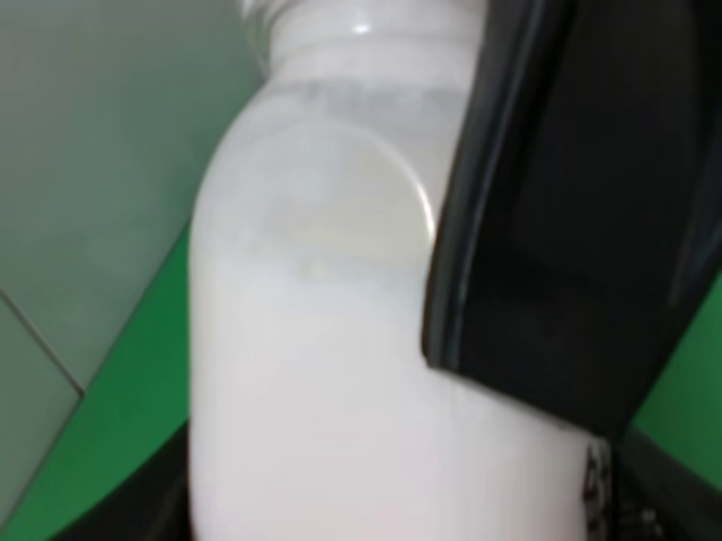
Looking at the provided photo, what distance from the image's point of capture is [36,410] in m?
0.470

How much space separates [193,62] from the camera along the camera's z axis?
565mm

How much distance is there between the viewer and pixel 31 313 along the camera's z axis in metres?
0.457

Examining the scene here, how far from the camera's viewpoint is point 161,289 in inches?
21.97

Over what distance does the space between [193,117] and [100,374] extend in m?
0.221

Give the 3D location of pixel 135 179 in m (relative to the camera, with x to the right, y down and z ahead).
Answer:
(-0.177, -0.073, 0.528)

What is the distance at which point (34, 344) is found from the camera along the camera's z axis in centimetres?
46.3

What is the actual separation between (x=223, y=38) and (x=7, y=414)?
0.345 metres

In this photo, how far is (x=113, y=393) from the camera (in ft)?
1.632

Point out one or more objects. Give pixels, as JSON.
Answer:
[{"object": "bottle", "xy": [316, 372]}]

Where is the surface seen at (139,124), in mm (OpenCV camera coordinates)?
(-172, -114, 520)

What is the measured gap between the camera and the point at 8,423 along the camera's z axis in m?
0.450

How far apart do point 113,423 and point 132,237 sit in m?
0.146

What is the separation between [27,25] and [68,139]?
0.073m

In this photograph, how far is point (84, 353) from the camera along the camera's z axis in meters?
0.507
